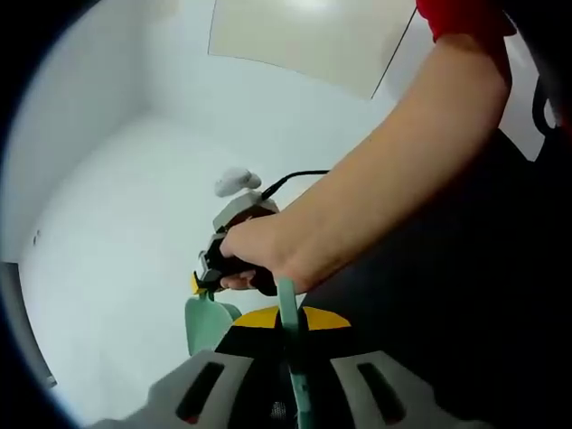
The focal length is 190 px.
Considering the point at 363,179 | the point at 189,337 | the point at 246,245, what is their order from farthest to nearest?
the point at 189,337, the point at 246,245, the point at 363,179

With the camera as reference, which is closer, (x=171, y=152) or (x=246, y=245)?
(x=246, y=245)

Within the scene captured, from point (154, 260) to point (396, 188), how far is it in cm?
79.3

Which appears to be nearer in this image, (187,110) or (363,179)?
(363,179)

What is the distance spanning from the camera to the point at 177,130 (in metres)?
1.000

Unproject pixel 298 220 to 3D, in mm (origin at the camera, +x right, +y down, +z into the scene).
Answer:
(8, 4, 123)

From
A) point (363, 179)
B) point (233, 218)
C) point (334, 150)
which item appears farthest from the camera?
point (334, 150)

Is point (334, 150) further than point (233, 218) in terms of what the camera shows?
Yes

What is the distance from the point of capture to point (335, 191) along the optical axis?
109 millimetres

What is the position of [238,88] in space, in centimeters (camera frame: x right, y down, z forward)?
(-21.4, -55.7, 69.1)

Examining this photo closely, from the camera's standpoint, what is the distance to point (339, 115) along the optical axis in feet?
1.967

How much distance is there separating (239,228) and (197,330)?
0.239 m

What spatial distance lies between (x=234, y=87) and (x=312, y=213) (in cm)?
84.5

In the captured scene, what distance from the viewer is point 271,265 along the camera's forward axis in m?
0.139

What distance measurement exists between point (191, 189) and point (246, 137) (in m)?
0.370

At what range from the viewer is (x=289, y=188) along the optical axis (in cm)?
93.0

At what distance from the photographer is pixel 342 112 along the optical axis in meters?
0.585

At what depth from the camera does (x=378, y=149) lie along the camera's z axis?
0.092 metres

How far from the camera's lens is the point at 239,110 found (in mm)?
783

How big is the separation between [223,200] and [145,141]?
748mm

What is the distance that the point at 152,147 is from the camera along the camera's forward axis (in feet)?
2.925

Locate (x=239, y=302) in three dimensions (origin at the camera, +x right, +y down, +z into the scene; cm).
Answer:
(-16.7, 30.6, 60.8)

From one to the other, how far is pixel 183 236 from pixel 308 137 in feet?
2.104
